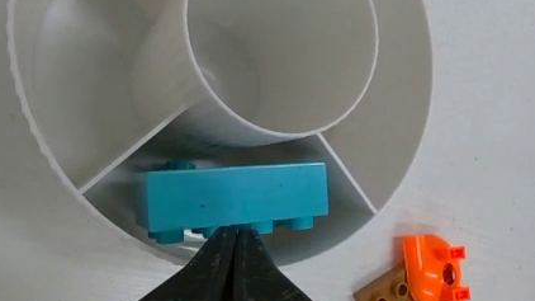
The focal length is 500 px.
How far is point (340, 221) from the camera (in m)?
0.183
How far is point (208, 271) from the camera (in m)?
0.104
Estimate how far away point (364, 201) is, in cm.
17.9
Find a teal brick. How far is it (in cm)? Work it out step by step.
Location: (231, 198)
Edge pixels: (140, 205), (329, 195)
Size in the image = √((329 - 140)² + (205 - 195)²) = 189 px
Actual size ≈ 6.5 cm
Depth = focal length × actual size / size in the image = 500 × 6.5 / 189 = 17.2 cm
